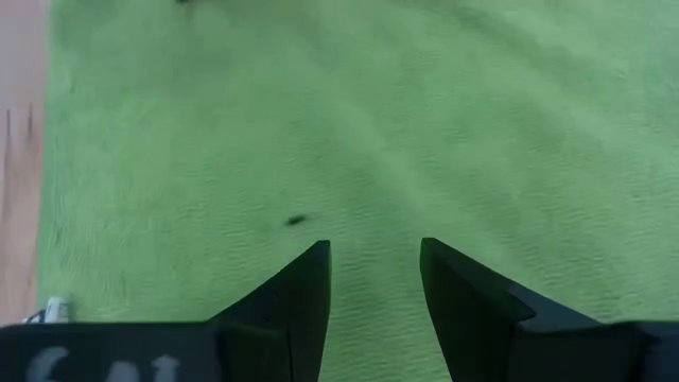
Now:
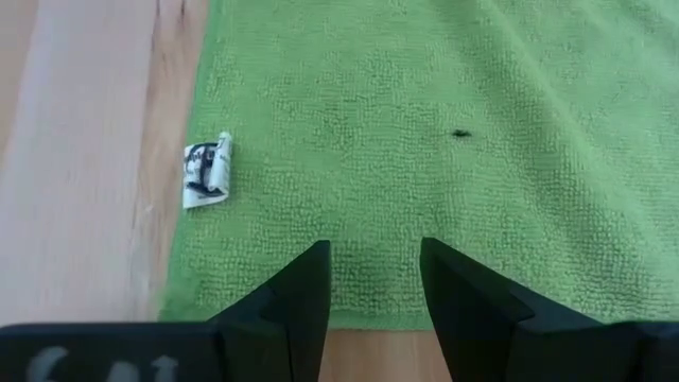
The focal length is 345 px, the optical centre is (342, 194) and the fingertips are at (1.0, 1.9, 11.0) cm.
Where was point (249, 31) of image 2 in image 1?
[96, 144]
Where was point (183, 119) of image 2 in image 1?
[35, 236]
